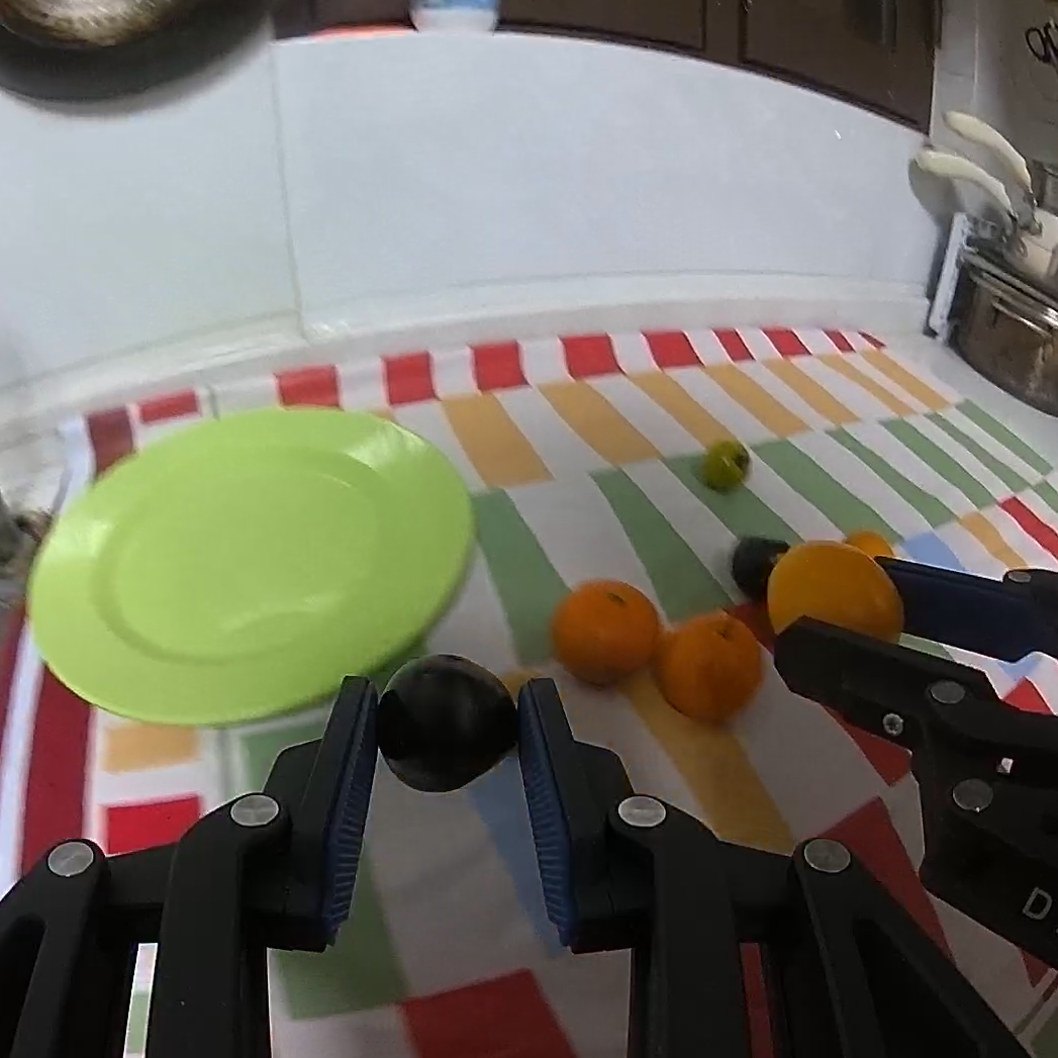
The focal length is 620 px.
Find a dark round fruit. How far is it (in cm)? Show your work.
Location: (445, 719)
Edge pixels: (388, 763), (496, 677)
Span in the image = sqrt((496 - 388)^2 + (763 - 677)^2) = 138 px
True span ≈ 2.7 cm
Distance = focal length * true span / span in the image = 620 * 2.7 / 138 = 12.1 cm
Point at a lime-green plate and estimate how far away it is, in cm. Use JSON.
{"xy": [265, 556], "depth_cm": 28.7}
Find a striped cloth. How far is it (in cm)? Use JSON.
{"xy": [445, 1030], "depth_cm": 13.7}
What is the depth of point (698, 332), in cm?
47.0
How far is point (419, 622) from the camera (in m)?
0.235
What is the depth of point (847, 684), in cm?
11.4
